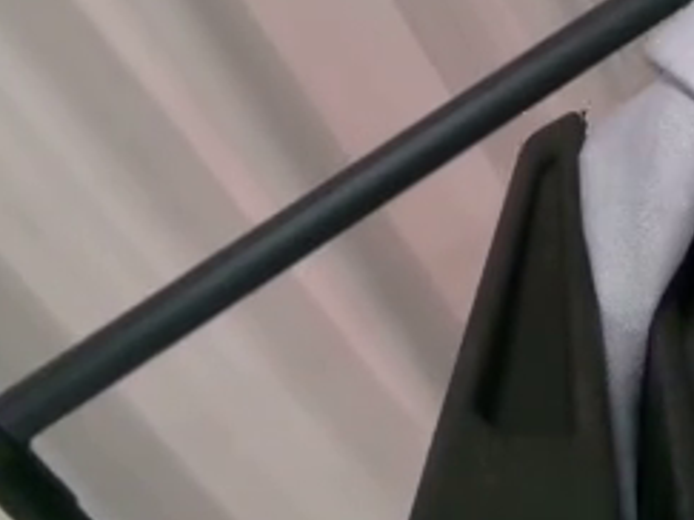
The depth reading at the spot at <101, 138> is 1130mm.
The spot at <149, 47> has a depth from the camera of 1100mm.
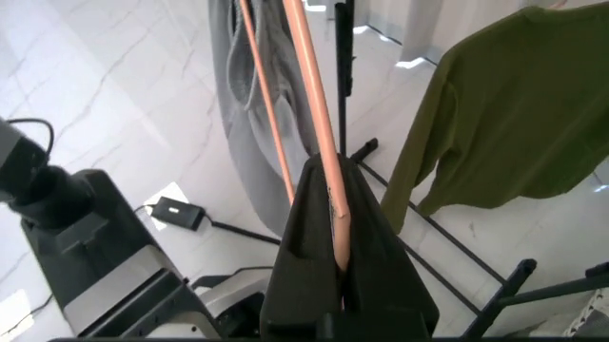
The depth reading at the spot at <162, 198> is 1326mm.
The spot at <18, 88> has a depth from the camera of 1804mm.
